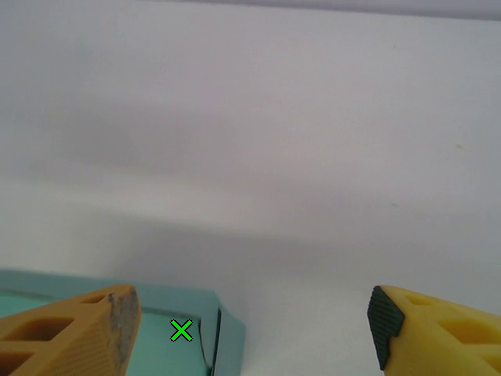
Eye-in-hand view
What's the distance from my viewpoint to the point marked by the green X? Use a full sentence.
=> The distance between the lens and the point marked by the green X is 262mm.
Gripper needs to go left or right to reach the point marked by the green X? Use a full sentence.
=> Compared with the jaws, the point marked by the green X is off to the left.
